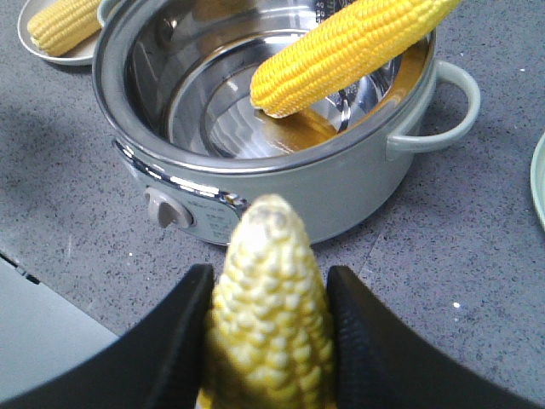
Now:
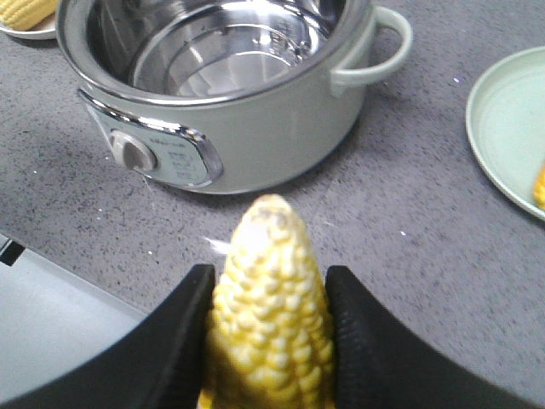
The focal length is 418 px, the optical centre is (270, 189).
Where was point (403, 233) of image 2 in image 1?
[456, 303]
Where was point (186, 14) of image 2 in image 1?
[225, 48]
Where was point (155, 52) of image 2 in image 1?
[192, 88]
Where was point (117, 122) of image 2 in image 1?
[154, 180]
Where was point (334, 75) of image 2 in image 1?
[390, 140]
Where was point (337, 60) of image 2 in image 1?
[395, 125]
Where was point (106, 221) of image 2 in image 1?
[136, 268]
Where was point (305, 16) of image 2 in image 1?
hidden
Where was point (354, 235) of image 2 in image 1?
[401, 303]
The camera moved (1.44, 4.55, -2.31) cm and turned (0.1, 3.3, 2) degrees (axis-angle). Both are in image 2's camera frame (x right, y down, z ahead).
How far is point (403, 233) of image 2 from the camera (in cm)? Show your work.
In image 1: (456, 303)
Lens distortion: small
Without the rotation = (456, 303) rotated by (-0.1, -3.3, -2) degrees = (432, 295)
Shift in y = 295 - 233 = 62 px
Pixels from centre = 295 - 189 = 106 px
Depth = (focal length * move down - pixels from centre * move ahead) / shift = (418 * 4.55 - 106 * (-2.31)) / 62 = (1901.9 - (-244.86)) / 62 = 2146.76 / 62 = 34.6 cm
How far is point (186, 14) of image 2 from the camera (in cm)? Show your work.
In image 1: (225, 48)
Lens distortion: small
Without the rotation = (225, 48) rotated by (-0.1, -3.3, -2) degrees = (196, 50)
Shift in y = 50 - 14 = 36 px
Pixels from centre = 50 - 189 = -139 px
Depth = (focal length * move down - pixels from centre * move ahead) / shift = (418 * 4.55 - (-139) * (-2.31)) / 36 = (1901.9 - 321.09) / 36 = 1580.81 / 36 = 43.9 cm
